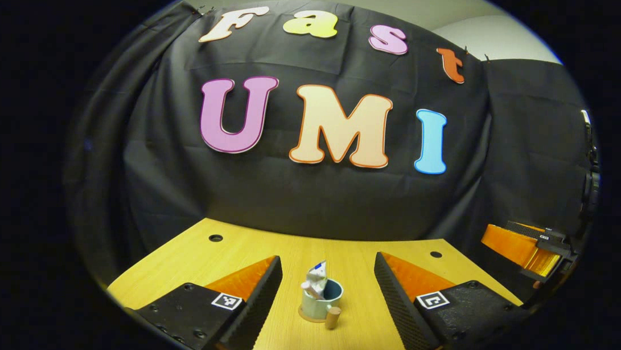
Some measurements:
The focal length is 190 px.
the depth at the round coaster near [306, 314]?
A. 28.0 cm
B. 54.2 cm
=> A
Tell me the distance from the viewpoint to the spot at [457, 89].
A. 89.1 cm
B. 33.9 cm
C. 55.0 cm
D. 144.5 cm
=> C
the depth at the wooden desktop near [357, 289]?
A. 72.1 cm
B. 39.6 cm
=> B
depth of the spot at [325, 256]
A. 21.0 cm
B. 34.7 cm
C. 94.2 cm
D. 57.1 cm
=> D
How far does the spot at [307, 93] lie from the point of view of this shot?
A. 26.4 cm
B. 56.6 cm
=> B
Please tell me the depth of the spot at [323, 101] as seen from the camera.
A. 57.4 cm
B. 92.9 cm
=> A
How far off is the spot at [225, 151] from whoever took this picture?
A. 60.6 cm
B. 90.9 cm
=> A
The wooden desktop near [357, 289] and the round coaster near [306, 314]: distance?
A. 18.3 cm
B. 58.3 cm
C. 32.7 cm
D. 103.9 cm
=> A
